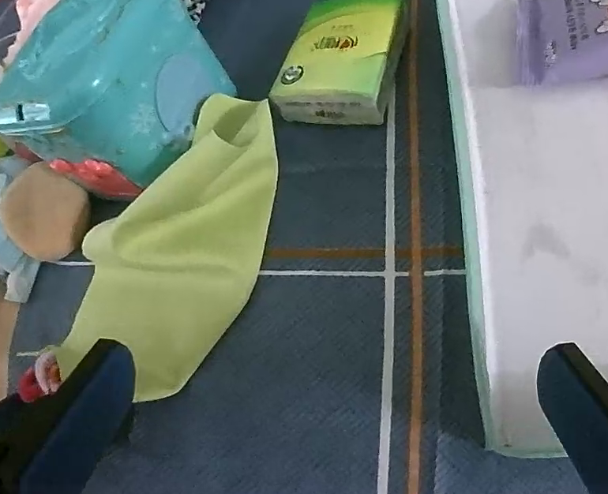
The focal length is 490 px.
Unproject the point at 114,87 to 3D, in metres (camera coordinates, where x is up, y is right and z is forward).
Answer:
(0.054, -0.066, 0.153)

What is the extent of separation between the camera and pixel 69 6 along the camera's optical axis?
171mm

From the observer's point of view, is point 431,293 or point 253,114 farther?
point 253,114

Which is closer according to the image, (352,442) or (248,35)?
(352,442)

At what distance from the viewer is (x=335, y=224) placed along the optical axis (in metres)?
0.184

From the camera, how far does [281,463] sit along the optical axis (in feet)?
0.503

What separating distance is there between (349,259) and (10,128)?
145mm

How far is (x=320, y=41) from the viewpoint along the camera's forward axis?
0.199 m

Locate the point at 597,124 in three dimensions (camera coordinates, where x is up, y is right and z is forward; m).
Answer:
(0.046, 0.114, 0.160)

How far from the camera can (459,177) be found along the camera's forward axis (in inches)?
5.68

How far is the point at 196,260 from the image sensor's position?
18.5cm

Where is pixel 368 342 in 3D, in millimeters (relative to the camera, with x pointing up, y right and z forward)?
(-32, 21, 162)

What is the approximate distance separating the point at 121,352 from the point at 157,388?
7.9 centimetres

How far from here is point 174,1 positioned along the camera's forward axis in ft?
0.560

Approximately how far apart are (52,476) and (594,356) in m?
0.149

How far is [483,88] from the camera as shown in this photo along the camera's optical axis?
0.603 ft

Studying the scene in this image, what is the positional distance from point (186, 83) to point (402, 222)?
10.4 cm

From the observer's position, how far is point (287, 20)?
247 mm

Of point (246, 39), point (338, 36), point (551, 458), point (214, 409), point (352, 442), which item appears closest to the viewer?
point (551, 458)

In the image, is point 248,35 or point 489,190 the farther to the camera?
point 248,35

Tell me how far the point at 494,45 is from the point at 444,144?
0.058 m

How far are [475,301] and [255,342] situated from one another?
83 mm

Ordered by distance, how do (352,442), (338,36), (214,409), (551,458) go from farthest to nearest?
1. (338,36)
2. (214,409)
3. (352,442)
4. (551,458)
